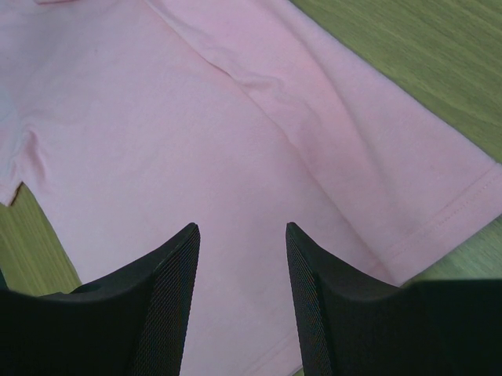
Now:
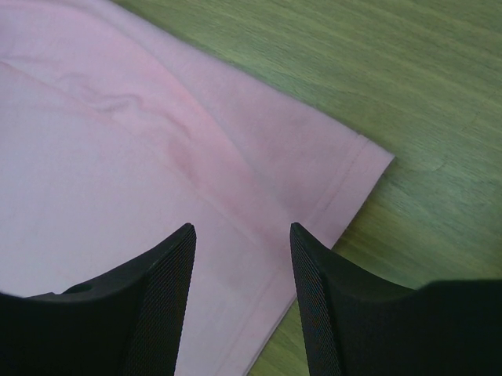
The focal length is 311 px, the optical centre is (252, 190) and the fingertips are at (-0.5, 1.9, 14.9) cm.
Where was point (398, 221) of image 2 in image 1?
out of view
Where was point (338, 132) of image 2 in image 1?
[476, 157]
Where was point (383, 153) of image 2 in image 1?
out of view
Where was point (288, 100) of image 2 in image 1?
[431, 117]
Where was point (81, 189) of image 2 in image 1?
[194, 149]
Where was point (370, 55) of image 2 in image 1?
out of view
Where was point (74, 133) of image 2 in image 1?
[205, 98]
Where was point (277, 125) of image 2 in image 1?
[414, 136]
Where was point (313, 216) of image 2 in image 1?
[428, 225]
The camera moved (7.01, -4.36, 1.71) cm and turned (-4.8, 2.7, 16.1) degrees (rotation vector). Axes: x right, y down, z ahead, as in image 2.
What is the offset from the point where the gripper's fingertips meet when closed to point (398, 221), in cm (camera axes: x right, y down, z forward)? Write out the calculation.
Match in image 1: out of view, so can't triangulate
Estimated depth ≈ 18.5 cm
Right of the camera = (x - centre x) × depth / focal length = (398 - 252) × 18.5 / 311 = 8.7 cm
Down from the camera = (y - centre y) × depth / focal length = (221 - 190) × 18.5 / 311 = 1.8 cm
From the fingertips = (right, down, depth) - fingertips = (8.7, 1.8, 18.5) - (-0.5, 1.9, 14.9) = (9.2, -0.1, 3.6) cm
Between the fingers? no
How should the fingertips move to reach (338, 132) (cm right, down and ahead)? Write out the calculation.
Match in image 1: (476, 157)
Lens distortion: small
Corrected for the turn = (476, 157) rotated by (4.8, -2.7, -16.1) degrees = (438, 74)
Shift in x = 438 - 338 = 100 px
Pixels from centre = 438 - 252 = 186 px
Depth = (focal length × move right - pixels from centre × move ahead) / shift = (311 × 7.01 - 186 × 1.71) / 100 = (2180.11 - 318.06) / 100 = 1862.05 / 100 = 18.6 cm
Right of the camera = (x - centre x) × depth / focal length = (338 - 252) × 18.6 / 311 = 5.1 cm
Down from the camera = (y - centre y) × depth / focal length = (132 - 190) × 18.6 / 311 = -3.5 cm
From the fingertips = (right, down, depth) - fingertips = (5.1, -3.5, 18.6) - (-0.5, 1.9, 14.9) = (5.6, -5.4, 3.7) cm
Between the fingers? no
